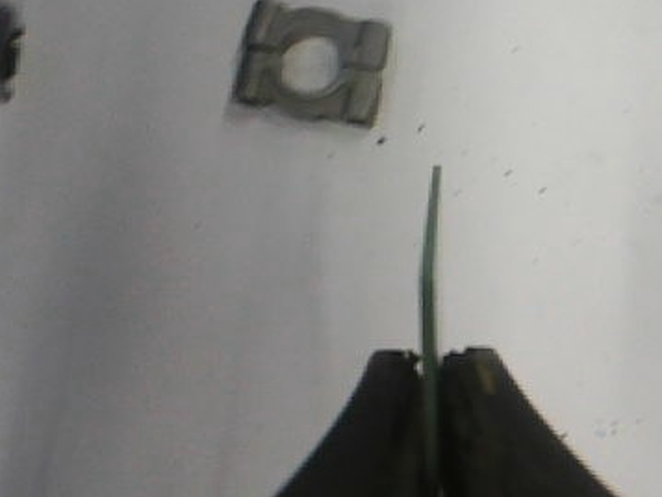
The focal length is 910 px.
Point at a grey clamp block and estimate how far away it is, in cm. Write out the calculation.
Position in the image: (277, 25)
Endpoints: (242, 50), (379, 76)
Apparent size = sqrt((379 - 242)^2 + (76 - 50)^2) = 139 px
True size: about 5.1 cm
Distance from the camera = focal length * true size / apparent size = 910 * 5.1 / 139 = 33.4 cm
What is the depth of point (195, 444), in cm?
30.9
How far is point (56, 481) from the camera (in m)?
0.307
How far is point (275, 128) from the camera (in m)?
0.335
